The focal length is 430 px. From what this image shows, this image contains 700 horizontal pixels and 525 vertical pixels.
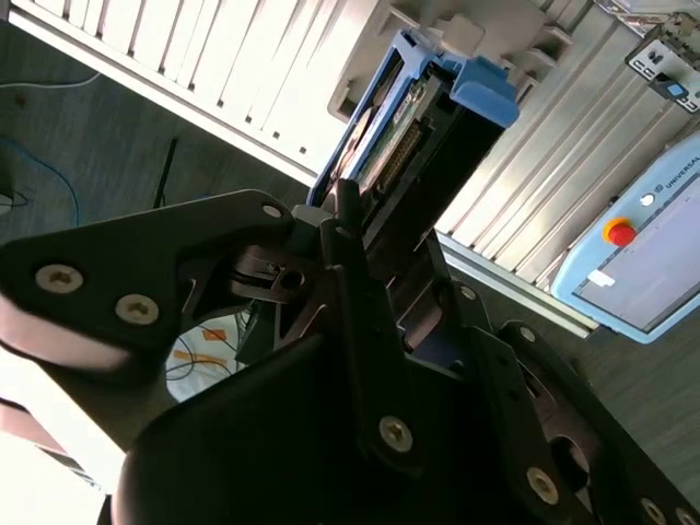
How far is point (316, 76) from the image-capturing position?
0.529 m

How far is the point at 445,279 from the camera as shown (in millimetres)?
129

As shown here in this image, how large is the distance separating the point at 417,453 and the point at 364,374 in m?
0.015

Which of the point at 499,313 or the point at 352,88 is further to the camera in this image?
the point at 499,313

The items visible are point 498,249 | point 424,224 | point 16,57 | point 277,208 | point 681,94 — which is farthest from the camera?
point 16,57

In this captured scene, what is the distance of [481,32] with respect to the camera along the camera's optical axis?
36.5 cm

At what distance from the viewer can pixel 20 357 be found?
0.215ft

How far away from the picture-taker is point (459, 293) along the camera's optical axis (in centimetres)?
12.2

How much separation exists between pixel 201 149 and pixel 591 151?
121.1 centimetres

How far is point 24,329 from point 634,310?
0.742 metres

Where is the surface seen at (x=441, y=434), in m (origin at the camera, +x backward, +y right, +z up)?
(-0.079, 0.017, -0.032)

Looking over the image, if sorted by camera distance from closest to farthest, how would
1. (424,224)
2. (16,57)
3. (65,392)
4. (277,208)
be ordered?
(65,392) → (277,208) → (424,224) → (16,57)

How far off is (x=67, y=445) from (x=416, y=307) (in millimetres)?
94

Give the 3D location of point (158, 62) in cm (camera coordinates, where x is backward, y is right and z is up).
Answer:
(-53.2, -23.7, 24.4)

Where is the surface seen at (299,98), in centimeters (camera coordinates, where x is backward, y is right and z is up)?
(-54.4, -6.3, 20.3)

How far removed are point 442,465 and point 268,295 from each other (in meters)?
0.059

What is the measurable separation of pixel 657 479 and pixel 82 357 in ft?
0.368

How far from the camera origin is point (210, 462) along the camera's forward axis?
5.8 centimetres

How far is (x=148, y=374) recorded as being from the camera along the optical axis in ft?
0.226

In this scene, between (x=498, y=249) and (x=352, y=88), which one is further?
(x=498, y=249)

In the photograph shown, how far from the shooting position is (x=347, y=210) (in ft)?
0.427

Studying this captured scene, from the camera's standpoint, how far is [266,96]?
545 millimetres
